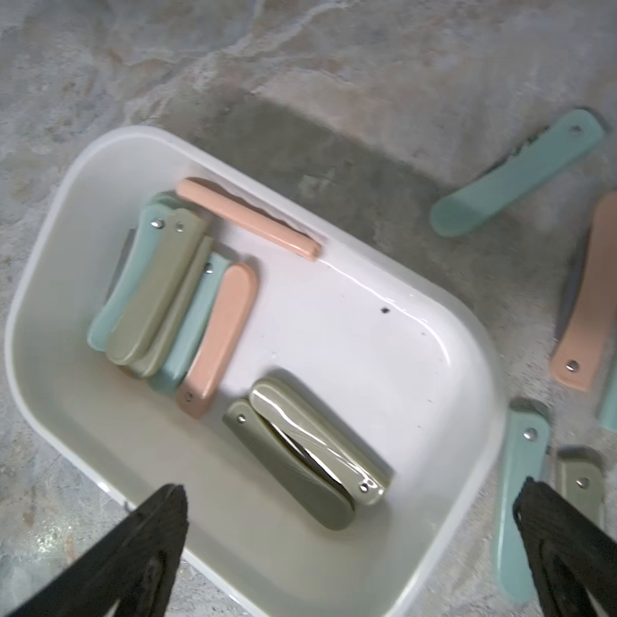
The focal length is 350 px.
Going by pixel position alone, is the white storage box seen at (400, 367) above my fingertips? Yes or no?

Yes.

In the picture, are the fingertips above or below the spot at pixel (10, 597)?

In the picture, the fingertips are above the spot at pixel (10, 597).

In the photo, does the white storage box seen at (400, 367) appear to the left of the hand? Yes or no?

No.

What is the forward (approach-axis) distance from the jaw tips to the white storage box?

Only counting the approach direction, the white storage box is forward of the fingertip plane by 0.108 m.

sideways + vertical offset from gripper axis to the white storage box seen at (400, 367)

To line the gripper up with the white storage box seen at (400, 367) in its own frame, it should move 0.032 m right and 0.036 m down.

